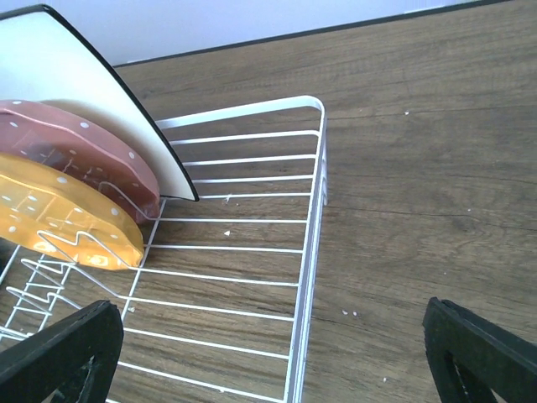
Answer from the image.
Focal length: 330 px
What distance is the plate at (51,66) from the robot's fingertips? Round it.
Approximately 28 cm.
